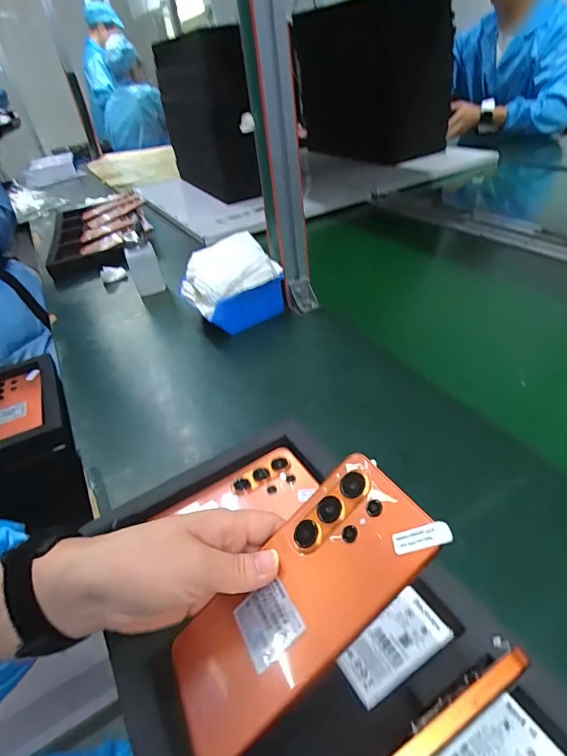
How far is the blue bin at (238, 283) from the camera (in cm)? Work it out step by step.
Endpoints: (190, 304), (278, 264)
Actual span: about 14.6 cm
Span in the image = sqrt((278 - 190)^2 + (304 - 264)^2) = 97 px
Focal length: about 430 px
Distance = focal length * actual span / span in the image = 430 * 14.6 / 97 = 64.7 cm
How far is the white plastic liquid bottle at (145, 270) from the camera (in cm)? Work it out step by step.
Endpoints: (136, 245), (152, 296)
Actual span: about 9.5 cm
Span in the image = sqrt((152 - 136)^2 + (296 - 245)^2) = 53 px
Distance = focal length * actual span / span in the image = 430 * 9.5 / 53 = 77.1 cm
